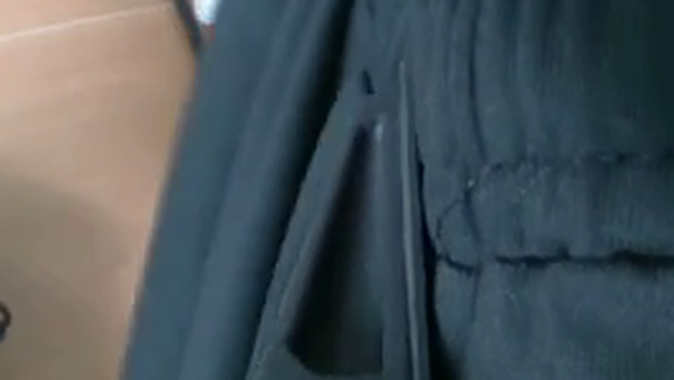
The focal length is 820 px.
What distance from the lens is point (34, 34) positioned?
1.218m

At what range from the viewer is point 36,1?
48.56 inches

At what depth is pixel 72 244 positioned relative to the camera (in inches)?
44.87

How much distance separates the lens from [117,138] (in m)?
1.207

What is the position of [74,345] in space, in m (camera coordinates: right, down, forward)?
(-0.340, 0.201, 1.101)

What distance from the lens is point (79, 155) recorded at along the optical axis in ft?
3.876

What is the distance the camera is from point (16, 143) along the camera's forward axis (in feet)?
3.805

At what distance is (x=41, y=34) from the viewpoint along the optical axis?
122.1 centimetres

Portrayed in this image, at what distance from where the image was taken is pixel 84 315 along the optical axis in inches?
43.99

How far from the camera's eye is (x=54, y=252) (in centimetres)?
113.1
